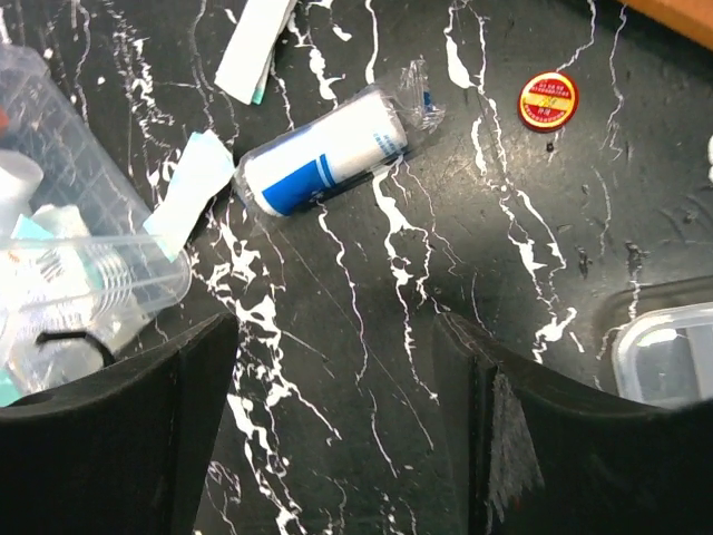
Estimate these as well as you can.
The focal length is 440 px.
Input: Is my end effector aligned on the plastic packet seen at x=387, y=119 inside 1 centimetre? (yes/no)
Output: No.
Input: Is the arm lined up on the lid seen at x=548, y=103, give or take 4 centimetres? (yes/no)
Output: No.
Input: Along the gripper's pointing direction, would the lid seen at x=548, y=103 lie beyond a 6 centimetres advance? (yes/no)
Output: Yes.
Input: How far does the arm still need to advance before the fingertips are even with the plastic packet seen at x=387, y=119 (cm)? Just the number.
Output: 10.0
